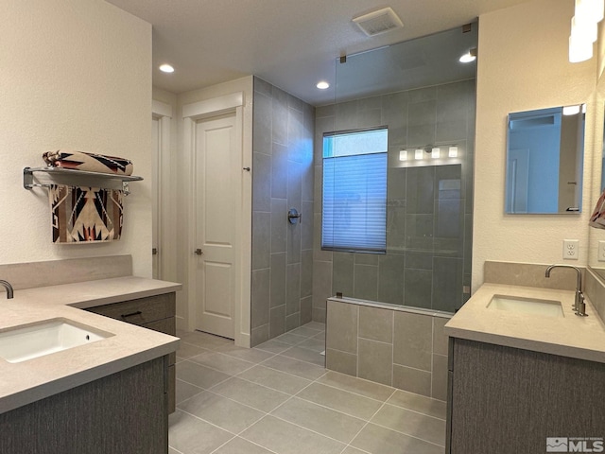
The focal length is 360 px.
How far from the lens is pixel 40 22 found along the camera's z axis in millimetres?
1948

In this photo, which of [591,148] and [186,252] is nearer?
[591,148]

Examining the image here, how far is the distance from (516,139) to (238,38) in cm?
205

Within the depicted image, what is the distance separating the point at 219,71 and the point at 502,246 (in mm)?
2765

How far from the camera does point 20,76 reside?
188 cm

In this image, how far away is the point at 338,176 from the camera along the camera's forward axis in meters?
3.71

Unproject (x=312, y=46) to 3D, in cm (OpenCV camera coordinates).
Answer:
(8, -142, 279)

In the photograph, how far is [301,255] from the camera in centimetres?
414

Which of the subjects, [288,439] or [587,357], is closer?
[587,357]

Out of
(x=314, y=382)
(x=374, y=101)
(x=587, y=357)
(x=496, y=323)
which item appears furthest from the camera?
(x=374, y=101)

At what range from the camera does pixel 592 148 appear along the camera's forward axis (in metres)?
2.01

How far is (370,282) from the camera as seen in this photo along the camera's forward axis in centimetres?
315

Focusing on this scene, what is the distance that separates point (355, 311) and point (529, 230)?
1.38 metres

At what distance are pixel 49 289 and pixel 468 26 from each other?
309 centimetres

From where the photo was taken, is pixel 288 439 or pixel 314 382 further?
pixel 314 382

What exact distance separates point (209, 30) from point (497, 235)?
2431 millimetres

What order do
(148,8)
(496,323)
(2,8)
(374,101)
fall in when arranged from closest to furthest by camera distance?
(496,323) < (2,8) < (148,8) < (374,101)

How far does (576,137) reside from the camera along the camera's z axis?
2043mm

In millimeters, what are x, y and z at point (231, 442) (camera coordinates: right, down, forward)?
(-399, 1203, 1987)

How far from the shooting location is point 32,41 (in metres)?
1.92

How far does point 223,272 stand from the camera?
3730 mm

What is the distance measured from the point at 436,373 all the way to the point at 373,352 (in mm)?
475

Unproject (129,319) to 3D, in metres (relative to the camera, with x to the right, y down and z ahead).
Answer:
(-0.94, 0.50, 1.92)
